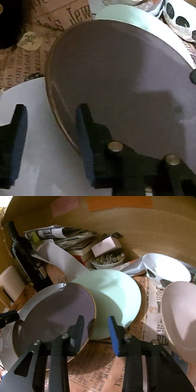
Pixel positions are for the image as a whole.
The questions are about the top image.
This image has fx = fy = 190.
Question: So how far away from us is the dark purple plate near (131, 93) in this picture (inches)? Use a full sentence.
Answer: In this image, the depth of the dark purple plate near (131, 93) is roughly 7.3in.

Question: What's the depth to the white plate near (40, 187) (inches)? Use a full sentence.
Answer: Along the camera's viewing axis, the white plate near (40, 187) is 5.0in out.

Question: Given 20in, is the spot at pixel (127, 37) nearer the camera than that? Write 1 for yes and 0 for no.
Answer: 1

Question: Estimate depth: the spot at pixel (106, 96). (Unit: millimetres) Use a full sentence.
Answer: Measured from the camera, the spot at pixel (106, 96) is 170mm away.

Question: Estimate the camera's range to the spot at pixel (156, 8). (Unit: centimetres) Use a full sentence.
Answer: Relative to the camera, the spot at pixel (156, 8) sits at a depth of 35.4cm.

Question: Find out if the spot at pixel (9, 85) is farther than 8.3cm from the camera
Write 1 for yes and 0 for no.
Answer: 1

